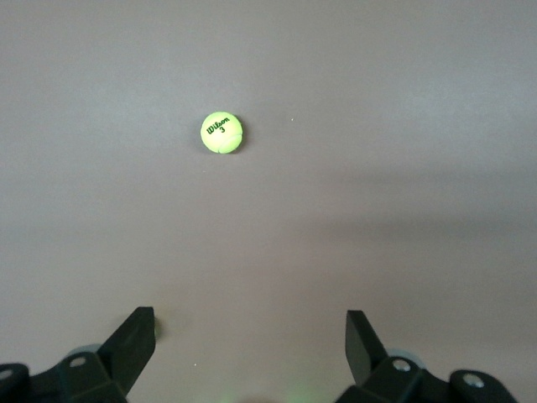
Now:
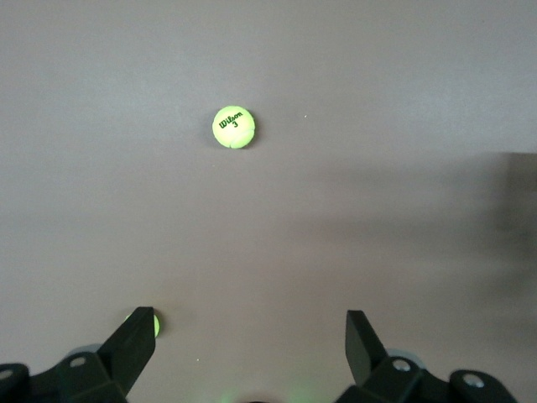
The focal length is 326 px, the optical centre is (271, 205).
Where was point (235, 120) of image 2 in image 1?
[222, 125]
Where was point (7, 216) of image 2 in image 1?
[4, 227]
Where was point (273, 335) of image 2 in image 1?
[269, 336]
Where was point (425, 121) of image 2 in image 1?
[411, 120]
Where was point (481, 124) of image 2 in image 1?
[466, 122]
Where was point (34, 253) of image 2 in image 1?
[32, 263]
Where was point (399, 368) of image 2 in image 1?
on the gripper
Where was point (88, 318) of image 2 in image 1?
[86, 325]
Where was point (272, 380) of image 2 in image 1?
[269, 382]
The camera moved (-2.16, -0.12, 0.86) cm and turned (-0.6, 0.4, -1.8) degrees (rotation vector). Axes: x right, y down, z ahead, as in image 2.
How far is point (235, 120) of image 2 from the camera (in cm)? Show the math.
In image 1: (222, 125)
Lens distortion: small
Corrected for the turn = (222, 125) rotated by (0.6, -0.4, 1.8) degrees = (222, 120)
Parallax in x = 222 − 235 = -13 px
Pixels from centre = 222 − 271 = -49 px
Depth = (focal length × move right − pixels from centre × move ahead) / parallax = (326 × (-2.16) − (-49) × 0.86) / (-13) = (-704.16 − (-42.14)) / (-13) = -662.02 / (-13) = 50.9 cm
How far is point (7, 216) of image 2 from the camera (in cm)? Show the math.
In image 1: (4, 227)
Lens distortion: small
Corrected for the turn = (4, 227) rotated by (0.6, -0.4, 1.8) degrees = (0, 215)
Parallax in x = 0 − 7 = -7 px, too small to triangulate
Estimated depth ≈ 60.8 cm
